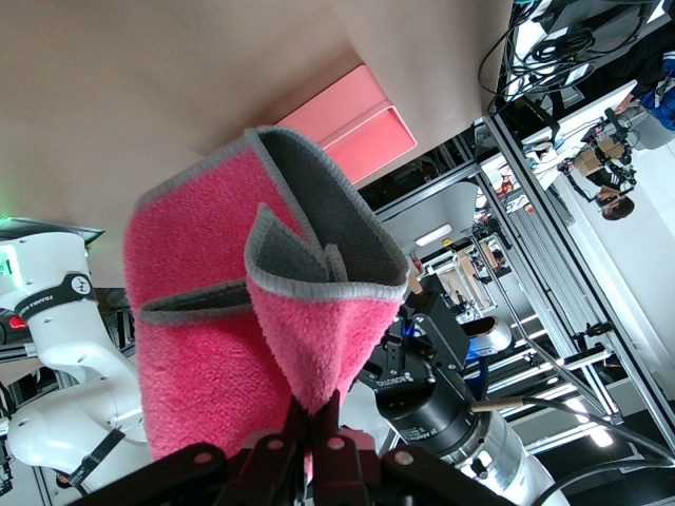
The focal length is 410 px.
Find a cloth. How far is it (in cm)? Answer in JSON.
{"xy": [266, 274], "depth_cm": 13.0}
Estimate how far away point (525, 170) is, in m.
1.21
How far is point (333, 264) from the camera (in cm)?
15.9
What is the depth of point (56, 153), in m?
0.60
